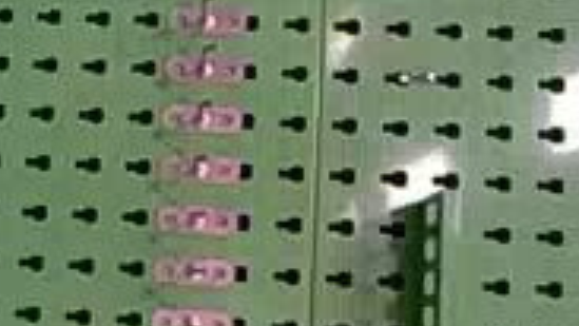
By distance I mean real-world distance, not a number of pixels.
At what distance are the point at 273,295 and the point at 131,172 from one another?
0.190 metres

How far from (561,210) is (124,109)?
0.431 meters

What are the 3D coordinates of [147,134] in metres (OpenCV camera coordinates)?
(-0.141, -0.028, 0.666)

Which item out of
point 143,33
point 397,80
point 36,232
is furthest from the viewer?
point 397,80

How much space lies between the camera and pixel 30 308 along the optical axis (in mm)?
647

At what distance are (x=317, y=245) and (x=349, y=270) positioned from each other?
0.038 metres

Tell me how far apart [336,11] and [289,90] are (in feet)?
0.305

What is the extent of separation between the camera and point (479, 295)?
0.680m

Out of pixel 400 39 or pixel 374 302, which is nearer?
pixel 374 302

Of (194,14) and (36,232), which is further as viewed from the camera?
(194,14)

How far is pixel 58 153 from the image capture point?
0.652 metres

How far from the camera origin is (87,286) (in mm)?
635

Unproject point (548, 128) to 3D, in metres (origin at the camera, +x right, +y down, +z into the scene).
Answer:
(0.244, -0.031, 0.713)

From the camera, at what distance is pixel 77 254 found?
2.090ft

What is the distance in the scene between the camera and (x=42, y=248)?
0.635 metres

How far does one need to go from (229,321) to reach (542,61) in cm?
39.5

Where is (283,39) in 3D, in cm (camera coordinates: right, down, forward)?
(-0.9, -12.1, 69.8)

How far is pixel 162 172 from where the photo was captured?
0.662 m

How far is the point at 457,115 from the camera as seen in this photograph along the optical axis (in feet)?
2.317

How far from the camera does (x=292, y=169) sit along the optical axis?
27.68 inches

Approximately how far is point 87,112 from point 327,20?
0.846 feet

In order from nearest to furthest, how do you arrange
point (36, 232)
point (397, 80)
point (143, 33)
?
point (36, 232), point (143, 33), point (397, 80)
